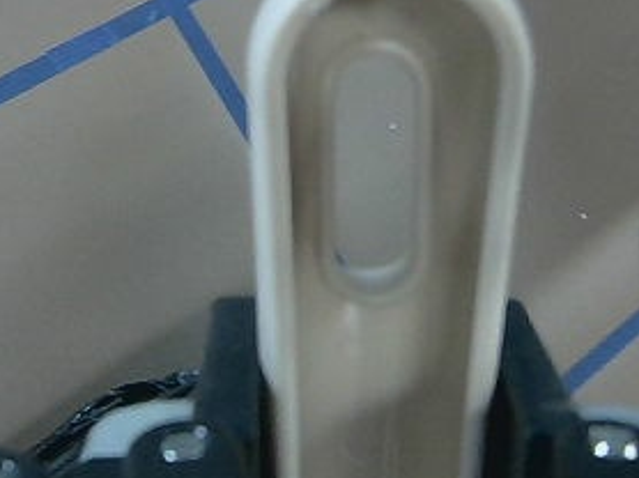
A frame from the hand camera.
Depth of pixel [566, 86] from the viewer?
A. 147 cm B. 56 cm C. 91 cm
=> B
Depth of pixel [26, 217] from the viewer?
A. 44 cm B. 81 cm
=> A
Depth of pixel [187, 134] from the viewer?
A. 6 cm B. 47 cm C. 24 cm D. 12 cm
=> B
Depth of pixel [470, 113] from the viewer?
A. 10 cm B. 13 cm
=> B
